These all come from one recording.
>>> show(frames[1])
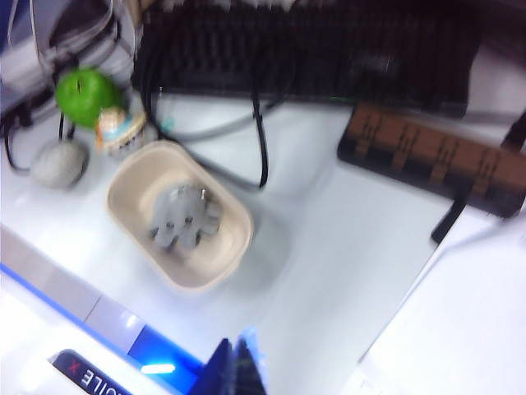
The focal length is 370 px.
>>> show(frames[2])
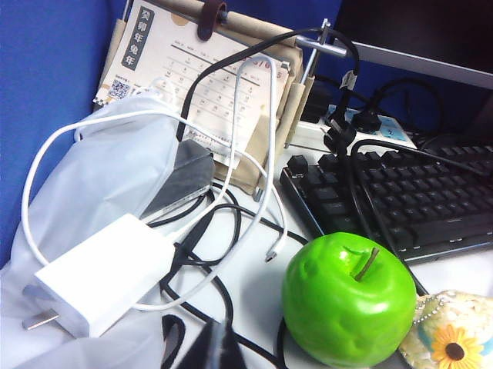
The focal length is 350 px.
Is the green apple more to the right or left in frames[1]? left
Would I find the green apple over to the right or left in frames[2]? right
